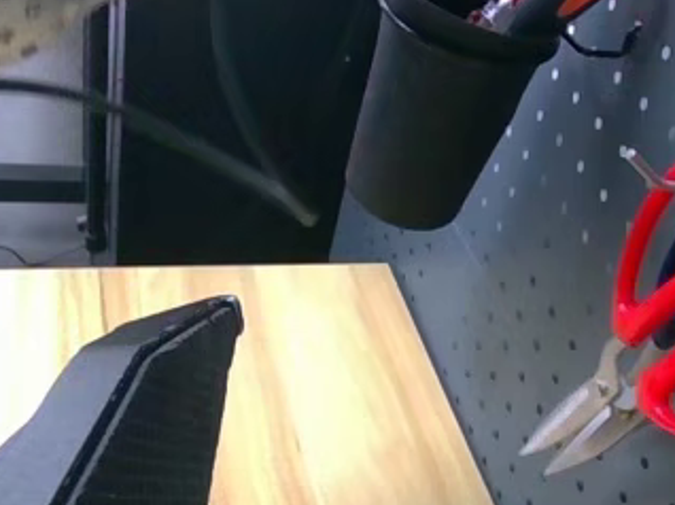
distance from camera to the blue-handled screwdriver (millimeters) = Can't see any blue-handled screwdriver
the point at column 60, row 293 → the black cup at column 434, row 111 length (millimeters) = 299
